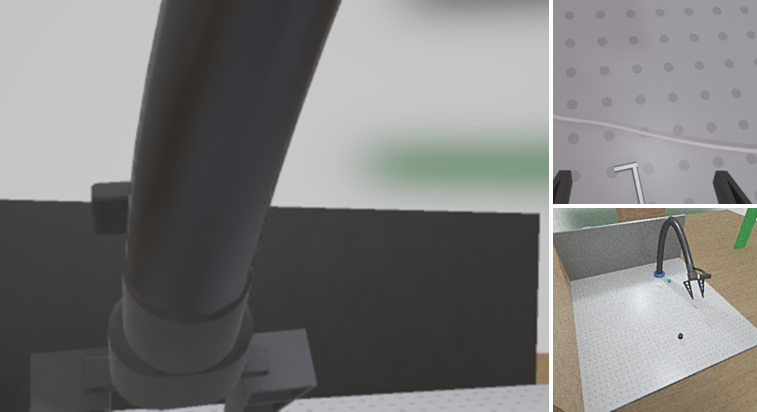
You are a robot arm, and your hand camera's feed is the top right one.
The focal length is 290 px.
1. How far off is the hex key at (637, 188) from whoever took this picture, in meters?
0.194 m
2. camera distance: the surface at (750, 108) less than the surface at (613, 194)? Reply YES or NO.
NO
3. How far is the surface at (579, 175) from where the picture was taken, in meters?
0.194 m
